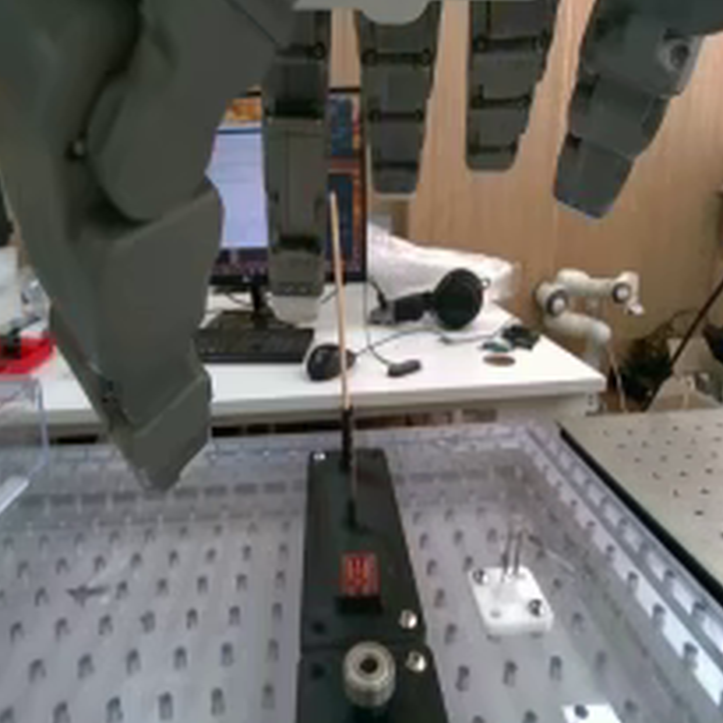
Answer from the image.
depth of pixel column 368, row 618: 26.6 centimetres
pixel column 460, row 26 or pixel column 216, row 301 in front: Pixel column 216, row 301
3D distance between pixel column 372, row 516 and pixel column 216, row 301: 102.0 centimetres
